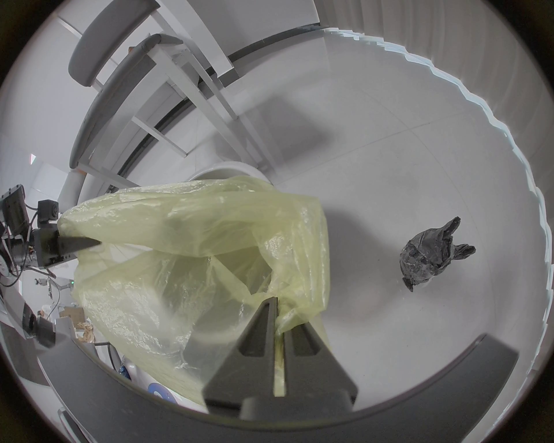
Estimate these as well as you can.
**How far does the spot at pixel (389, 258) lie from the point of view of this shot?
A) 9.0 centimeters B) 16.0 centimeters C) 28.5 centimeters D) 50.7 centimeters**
C) 28.5 centimeters

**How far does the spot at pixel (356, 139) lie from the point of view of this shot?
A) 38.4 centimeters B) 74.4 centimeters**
A) 38.4 centimeters

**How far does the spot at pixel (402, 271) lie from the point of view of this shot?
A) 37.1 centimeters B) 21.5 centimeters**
B) 21.5 centimeters

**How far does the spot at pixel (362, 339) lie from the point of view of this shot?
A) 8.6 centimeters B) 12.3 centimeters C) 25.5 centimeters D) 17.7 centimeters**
C) 25.5 centimeters

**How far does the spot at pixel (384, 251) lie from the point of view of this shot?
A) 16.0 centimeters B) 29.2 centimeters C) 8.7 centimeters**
B) 29.2 centimeters

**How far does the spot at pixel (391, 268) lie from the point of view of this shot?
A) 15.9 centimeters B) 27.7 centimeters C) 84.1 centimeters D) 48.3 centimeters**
B) 27.7 centimeters

